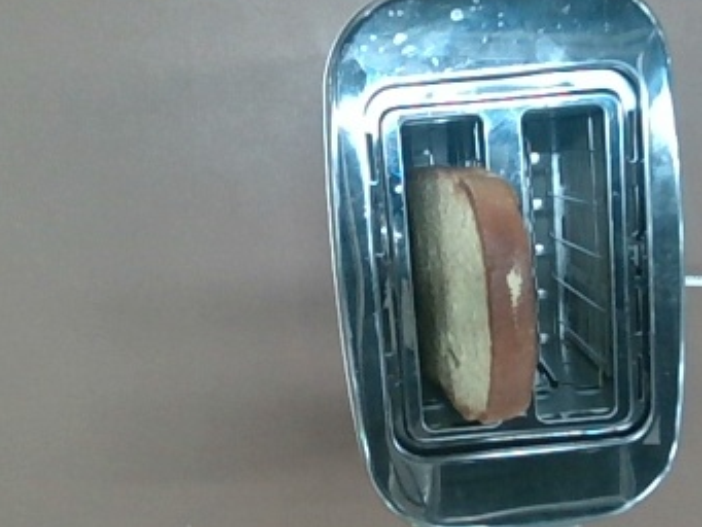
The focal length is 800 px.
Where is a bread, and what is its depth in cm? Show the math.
Pixel: (474, 278)
Edge pixels: (465, 170), (483, 421)
Span in pixels = sqrt((483 - 465)**2 + (421 - 170)**2) = 252 px
True span ~ 10.2 cm
Depth = focal length * true span / span in pixels = 800 * 10.2 / 252 = 32.4 cm
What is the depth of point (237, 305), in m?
0.540
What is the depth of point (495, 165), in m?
0.346
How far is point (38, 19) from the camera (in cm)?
50.7
